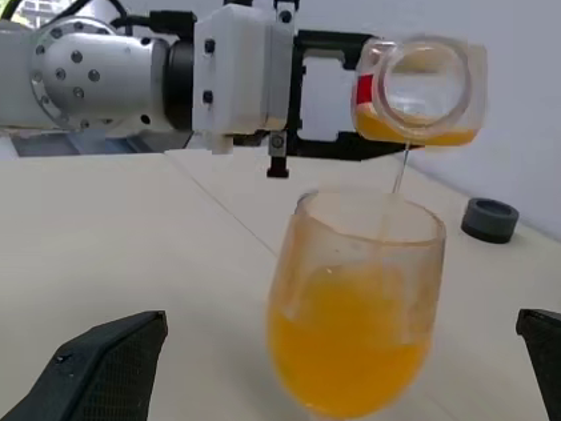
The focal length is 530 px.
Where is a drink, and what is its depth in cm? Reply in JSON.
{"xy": [345, 352], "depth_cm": 19.8}
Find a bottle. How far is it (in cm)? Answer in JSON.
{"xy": [420, 88], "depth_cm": 21.8}
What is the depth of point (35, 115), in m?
0.270
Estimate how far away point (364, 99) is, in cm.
23.1
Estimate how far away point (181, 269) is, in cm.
47.4
